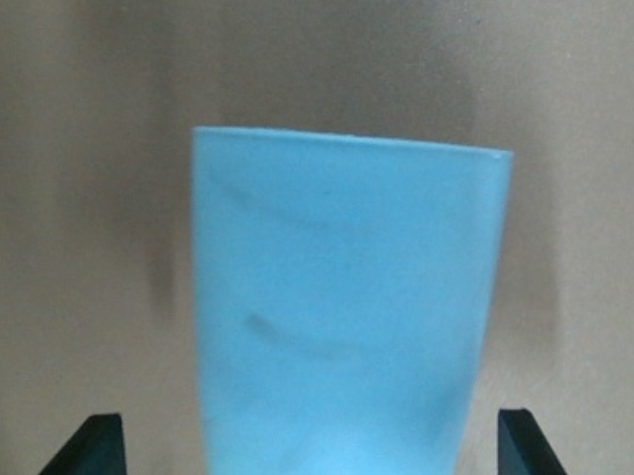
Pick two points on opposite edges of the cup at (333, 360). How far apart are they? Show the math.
Real size ≈ 7.3 cm
Edge pixels: (196, 350), (475, 372)
Size in the image = √((475 - 196)² + (372 - 350)²) = 280 px
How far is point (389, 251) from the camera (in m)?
0.145
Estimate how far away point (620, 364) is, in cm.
18.8
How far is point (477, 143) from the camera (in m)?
0.187
